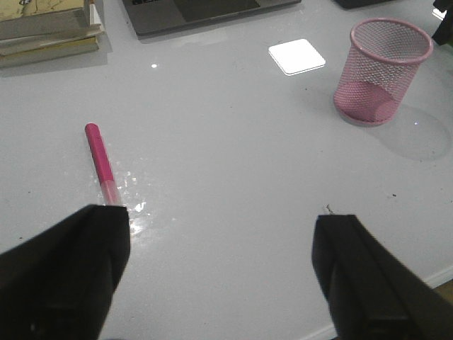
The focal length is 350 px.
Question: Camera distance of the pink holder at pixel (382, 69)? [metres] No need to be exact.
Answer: That's 0.38m.

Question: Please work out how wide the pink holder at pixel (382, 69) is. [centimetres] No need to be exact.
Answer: Around 8cm across.

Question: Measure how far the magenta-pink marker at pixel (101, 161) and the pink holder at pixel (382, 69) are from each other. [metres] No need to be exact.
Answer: About 0.32m.

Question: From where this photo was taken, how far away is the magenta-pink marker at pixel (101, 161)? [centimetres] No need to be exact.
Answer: Somewhere near 39cm.

